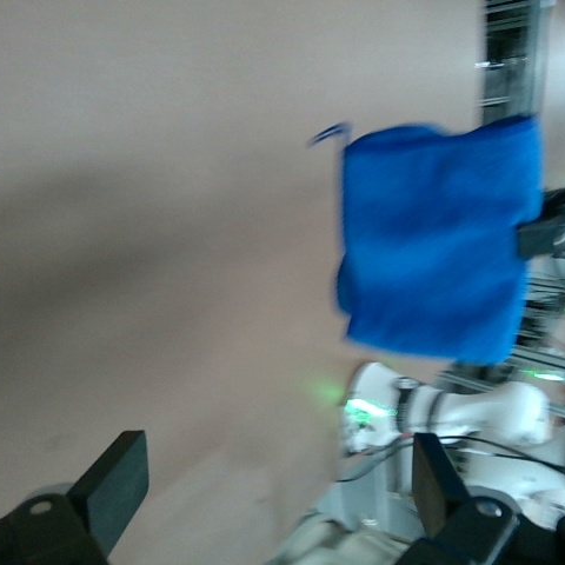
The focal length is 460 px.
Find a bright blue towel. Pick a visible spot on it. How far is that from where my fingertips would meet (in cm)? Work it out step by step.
Where the fingertips would meet: at (279, 460), depth ~ 16.4 cm
Bright blue towel: at (431, 283), depth ~ 32.3 cm
Forward = object depth - fingertip depth = 32.3 - 16.4 = 15.9 cm
Right of the fingertips ~ 9.7 cm
Down from the fingertips ~ -6.5 cm
Straight-line distance = sqrt(forward**2 + right**2 + down**2) = sqrt(15.9**2 + 9.7**2 + (-6.5)**2) = 19.7 cm
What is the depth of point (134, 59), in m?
0.551
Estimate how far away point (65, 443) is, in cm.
56.2
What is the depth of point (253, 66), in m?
0.697
